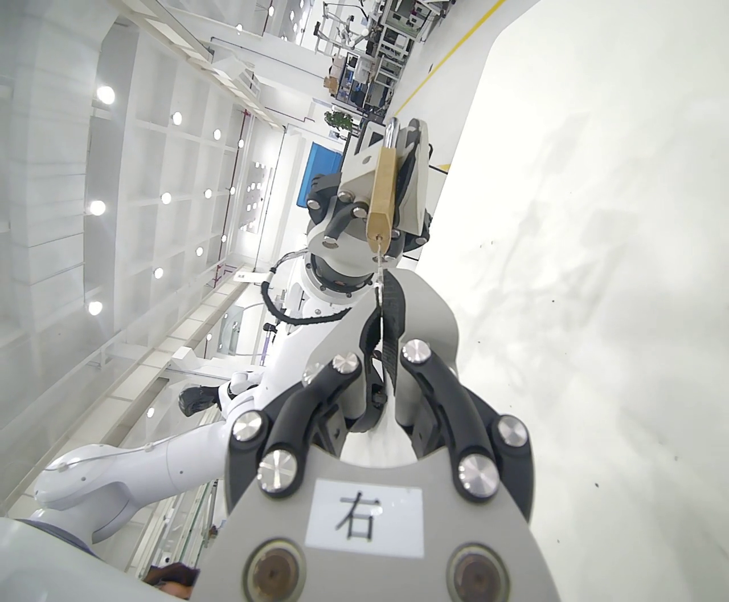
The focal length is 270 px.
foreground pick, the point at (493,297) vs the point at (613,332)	The point at (613,332).
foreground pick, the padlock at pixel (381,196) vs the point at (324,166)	The padlock at pixel (381,196).
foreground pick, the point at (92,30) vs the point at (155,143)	The point at (92,30).
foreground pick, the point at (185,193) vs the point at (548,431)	The point at (548,431).
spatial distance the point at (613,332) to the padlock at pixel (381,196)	8 inches.
